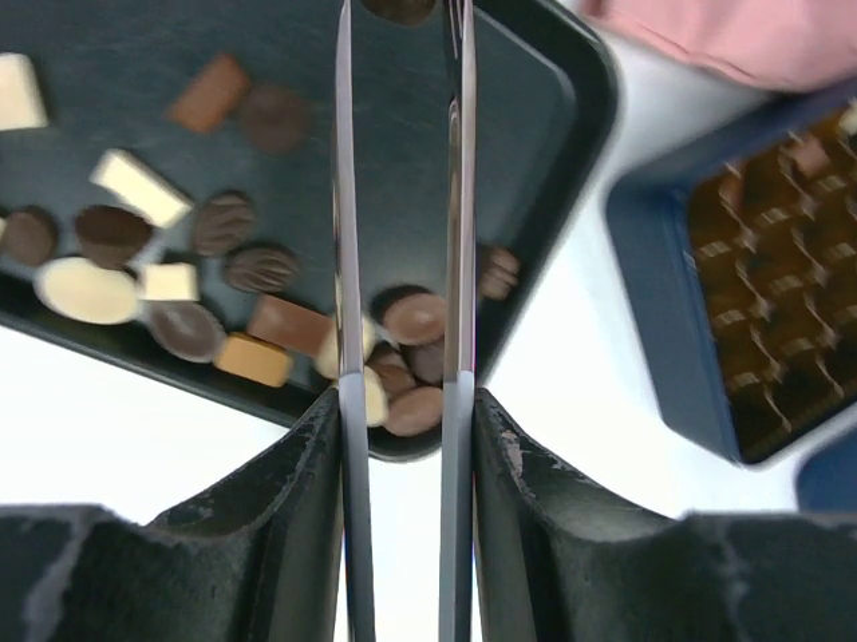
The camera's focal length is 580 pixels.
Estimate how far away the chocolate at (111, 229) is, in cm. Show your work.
Real size ≈ 2.7 cm
Opposite edges: (85, 256), (129, 212)
Size in pixels = sqrt((129 - 85)^2 + (256 - 212)^2) = 62 px
Depth = focal length * real size / size in pixels = 580 * 2.7 / 62 = 25.3 cm
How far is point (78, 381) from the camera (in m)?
0.27
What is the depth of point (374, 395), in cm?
29.1
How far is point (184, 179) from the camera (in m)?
0.26
